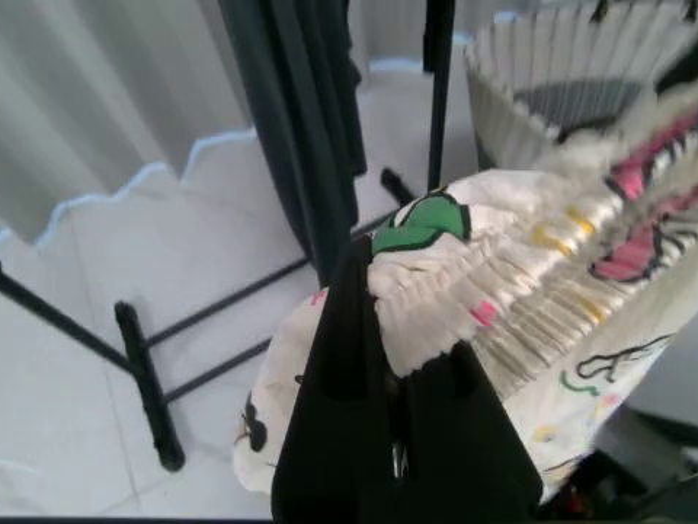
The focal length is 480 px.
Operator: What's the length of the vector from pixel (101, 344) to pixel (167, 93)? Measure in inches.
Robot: It comes to 26.3 in.
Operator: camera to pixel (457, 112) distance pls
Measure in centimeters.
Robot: Its depth is about 132.2 cm.
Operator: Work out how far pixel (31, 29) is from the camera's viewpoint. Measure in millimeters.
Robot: It's roughly 932 mm from the lens.
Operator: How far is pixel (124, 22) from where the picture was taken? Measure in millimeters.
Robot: About 1001 mm.
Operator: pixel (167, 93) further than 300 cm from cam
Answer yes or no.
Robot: No
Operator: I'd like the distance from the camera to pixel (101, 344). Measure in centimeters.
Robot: 81.7 cm, roughly.
